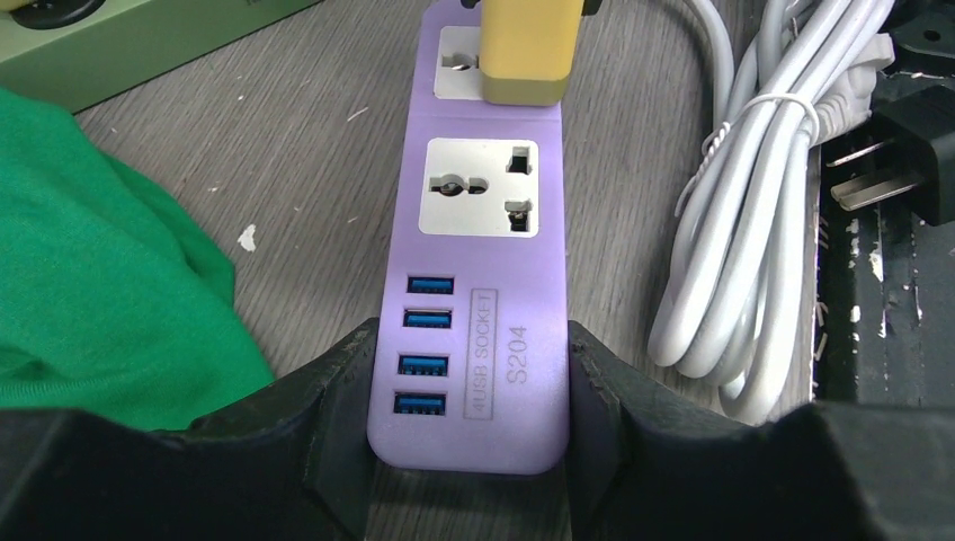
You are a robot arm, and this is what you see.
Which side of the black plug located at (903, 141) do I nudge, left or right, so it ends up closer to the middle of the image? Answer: Right.
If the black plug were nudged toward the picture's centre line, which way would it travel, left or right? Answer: Left.
